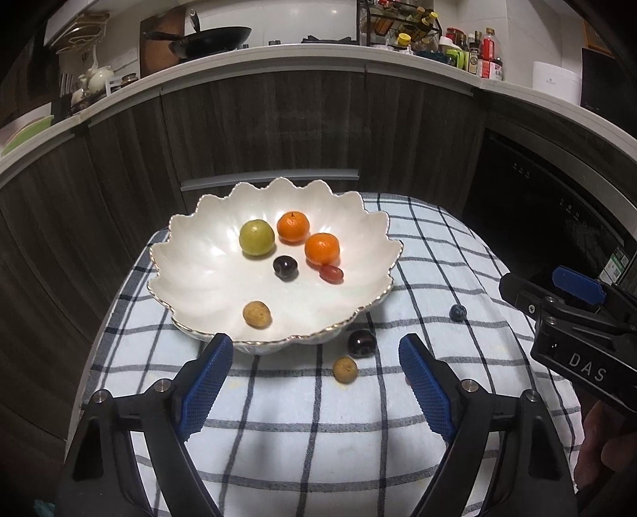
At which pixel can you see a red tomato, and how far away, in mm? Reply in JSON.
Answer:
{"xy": [331, 273], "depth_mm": 285}

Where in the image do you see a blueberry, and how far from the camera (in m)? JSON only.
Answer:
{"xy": [458, 313], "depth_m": 0.244}

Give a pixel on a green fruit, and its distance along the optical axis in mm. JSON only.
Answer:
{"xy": [257, 238], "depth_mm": 302}

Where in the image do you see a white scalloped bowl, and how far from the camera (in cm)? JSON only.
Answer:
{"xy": [191, 278], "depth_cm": 27.3}

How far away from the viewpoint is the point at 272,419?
181mm

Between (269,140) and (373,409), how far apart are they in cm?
68.9

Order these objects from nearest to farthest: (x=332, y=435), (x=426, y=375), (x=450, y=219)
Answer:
1. (x=426, y=375)
2. (x=332, y=435)
3. (x=450, y=219)

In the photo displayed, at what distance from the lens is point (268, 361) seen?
225mm

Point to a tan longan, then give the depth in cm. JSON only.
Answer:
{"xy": [257, 314], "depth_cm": 23.2}

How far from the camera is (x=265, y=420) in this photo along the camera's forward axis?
7.10 inches

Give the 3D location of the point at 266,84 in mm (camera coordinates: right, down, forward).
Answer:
(-132, -500, 506)

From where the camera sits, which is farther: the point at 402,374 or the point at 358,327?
the point at 358,327

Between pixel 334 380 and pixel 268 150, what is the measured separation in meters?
0.65

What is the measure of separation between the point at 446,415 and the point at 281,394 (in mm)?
170

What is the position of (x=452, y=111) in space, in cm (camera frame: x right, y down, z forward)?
(42.0, -48.8, 54.7)

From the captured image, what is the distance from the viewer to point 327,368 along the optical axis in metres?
0.22

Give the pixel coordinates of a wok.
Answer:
[211,40]

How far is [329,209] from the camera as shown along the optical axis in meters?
0.35

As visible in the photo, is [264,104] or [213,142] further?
[213,142]

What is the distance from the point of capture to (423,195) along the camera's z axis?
764 millimetres

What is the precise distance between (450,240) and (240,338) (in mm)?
345

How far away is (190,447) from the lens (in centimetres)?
15.2

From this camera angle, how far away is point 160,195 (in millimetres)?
707
